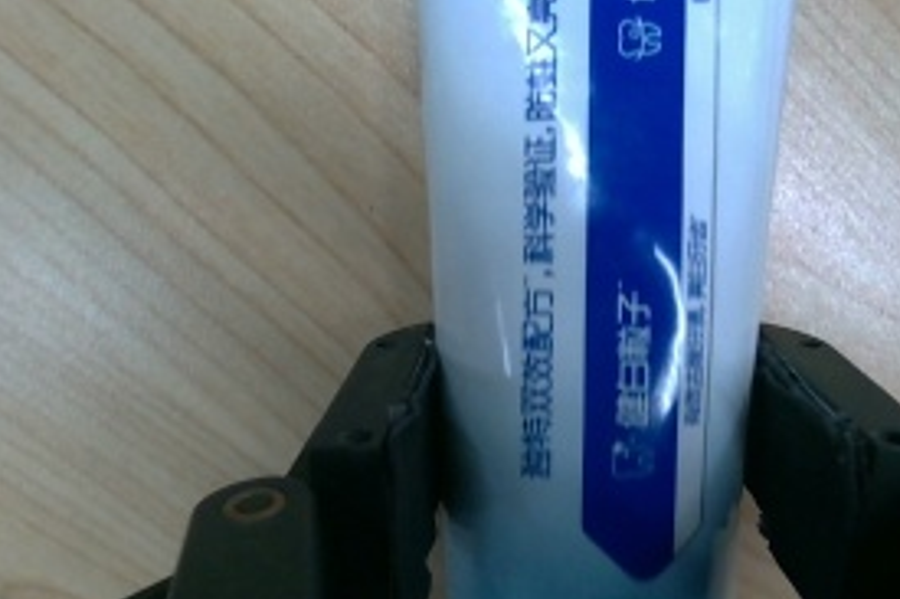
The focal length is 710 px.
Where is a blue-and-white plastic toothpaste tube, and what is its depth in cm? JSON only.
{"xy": [603, 47], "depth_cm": 6.8}
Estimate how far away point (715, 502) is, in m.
0.074
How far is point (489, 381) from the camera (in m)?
0.074
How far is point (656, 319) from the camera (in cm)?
7.0
